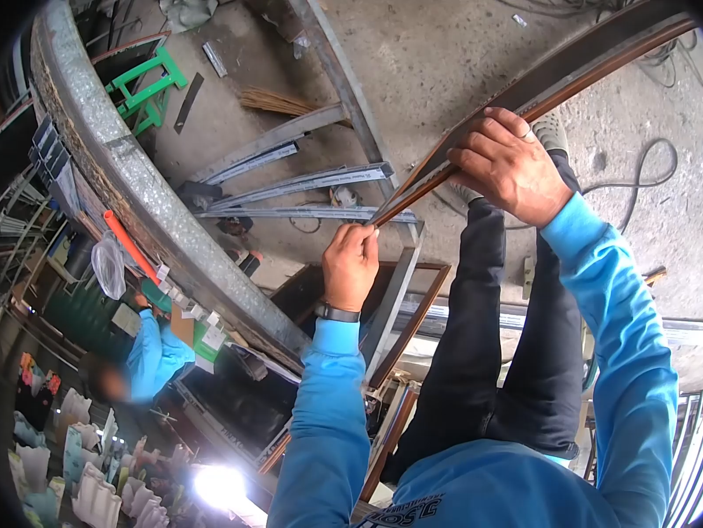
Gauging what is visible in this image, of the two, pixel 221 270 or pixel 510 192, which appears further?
pixel 221 270

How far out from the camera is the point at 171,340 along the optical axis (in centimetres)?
133.9

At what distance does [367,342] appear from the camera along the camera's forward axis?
32.49 inches

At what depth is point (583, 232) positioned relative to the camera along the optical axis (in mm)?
203

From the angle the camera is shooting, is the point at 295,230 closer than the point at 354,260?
No

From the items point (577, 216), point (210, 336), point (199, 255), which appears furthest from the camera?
point (210, 336)

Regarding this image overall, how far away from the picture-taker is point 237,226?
1.681m

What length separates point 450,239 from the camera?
110.8cm

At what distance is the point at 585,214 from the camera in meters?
0.201

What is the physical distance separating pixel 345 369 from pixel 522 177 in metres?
0.346

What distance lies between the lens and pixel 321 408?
1.175 ft

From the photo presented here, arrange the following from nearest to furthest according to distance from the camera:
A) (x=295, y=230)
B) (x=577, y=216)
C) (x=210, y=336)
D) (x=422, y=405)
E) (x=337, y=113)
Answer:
(x=577, y=216), (x=422, y=405), (x=210, y=336), (x=337, y=113), (x=295, y=230)

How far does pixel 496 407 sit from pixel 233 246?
2153mm

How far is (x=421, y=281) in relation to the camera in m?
1.441

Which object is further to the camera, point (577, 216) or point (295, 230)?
point (295, 230)

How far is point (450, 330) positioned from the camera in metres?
0.571

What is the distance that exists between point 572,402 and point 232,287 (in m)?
0.617

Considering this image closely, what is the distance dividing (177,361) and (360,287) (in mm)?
1624

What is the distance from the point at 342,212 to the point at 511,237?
2.268 feet

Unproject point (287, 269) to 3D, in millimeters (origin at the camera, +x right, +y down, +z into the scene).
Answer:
(-522, 40, 2156)

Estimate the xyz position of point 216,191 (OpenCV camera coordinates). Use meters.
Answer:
(-0.856, -0.459, 1.520)

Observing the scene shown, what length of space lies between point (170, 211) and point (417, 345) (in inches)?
70.16

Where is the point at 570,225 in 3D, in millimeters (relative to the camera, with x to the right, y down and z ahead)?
(227, -42, 211)
